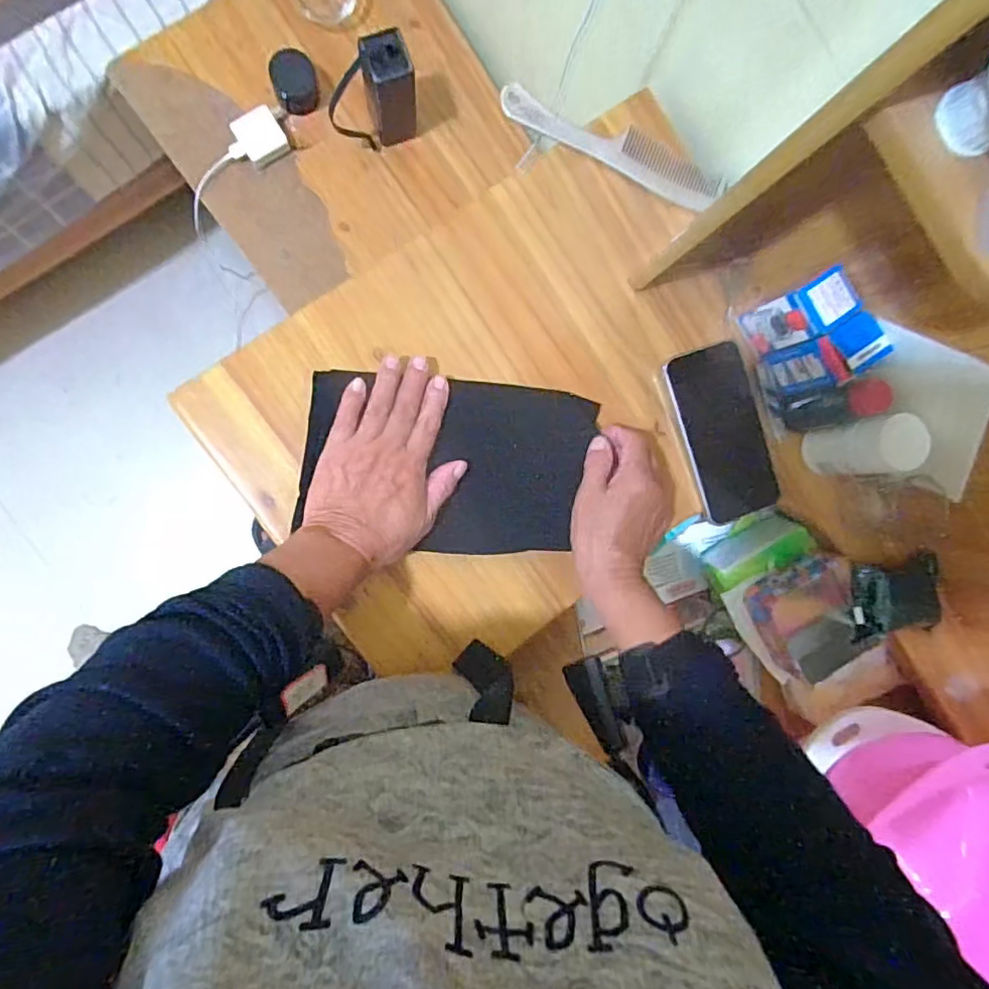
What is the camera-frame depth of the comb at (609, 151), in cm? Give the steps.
Opposite edges: (501, 90), (717, 199)
Actual size across the view ≈ 21.9 cm
Apparent size = √((717 − 501)² + (199 − 90)²) = 242 px
Focal length ≈ 590 px
Distance from the camera = focal length × actual size / apparent size = 590 × 21.9 / 242 = 53.4 cm
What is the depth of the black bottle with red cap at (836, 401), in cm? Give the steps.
Opposite edges: (779, 419), (892, 390)
Actual size across the view ≈ 10.3 cm
Apparent size = √((892 − 779)² + (419 − 390)²) = 117 px
Distance from the camera = focal length × actual size / apparent size = 590 × 10.3 / 117 = 51.9 cm
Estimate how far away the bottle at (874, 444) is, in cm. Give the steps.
Opposite edges: (801, 444), (931, 444)
Actual size across the view ≈ 11.6 cm
Apparent size = 931 − 801 = 130 px
Distance from the camera = focal length × actual size / apparent size = 590 × 11.6 / 130 = 52.6 cm
